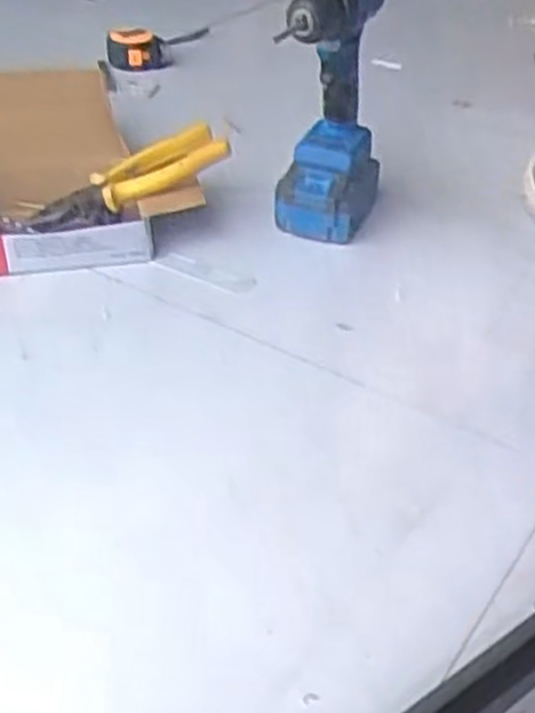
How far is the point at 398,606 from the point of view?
1.705 feet

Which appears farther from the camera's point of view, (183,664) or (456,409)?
(456,409)

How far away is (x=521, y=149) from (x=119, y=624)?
109.3 centimetres

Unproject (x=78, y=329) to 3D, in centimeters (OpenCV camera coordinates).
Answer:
(-15.8, -2.1, 74.9)

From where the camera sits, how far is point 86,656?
48.0 centimetres

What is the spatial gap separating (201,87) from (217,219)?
354 millimetres

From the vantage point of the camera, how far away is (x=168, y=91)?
3.869ft

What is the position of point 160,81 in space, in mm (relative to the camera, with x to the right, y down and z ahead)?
(-138, -356, 1187)

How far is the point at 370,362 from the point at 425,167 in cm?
76.0

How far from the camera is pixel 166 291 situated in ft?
2.604

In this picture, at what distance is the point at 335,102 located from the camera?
0.846m

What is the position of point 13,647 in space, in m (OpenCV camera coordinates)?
(-0.143, 0.164, 0.487)

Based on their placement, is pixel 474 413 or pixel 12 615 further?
pixel 474 413

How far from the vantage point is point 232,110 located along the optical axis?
1.196 meters

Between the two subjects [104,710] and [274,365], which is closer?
[104,710]

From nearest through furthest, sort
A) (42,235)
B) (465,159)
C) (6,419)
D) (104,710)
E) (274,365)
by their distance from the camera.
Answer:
(104,710) < (6,419) < (274,365) < (42,235) < (465,159)

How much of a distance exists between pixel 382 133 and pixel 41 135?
1.893ft

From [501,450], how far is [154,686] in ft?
0.999

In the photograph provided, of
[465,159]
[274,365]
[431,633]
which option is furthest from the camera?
[465,159]

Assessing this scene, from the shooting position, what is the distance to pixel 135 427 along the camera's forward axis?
0.649m

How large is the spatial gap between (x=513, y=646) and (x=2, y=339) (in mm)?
497

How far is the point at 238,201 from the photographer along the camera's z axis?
3.110 feet

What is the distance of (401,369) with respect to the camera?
2.326 feet
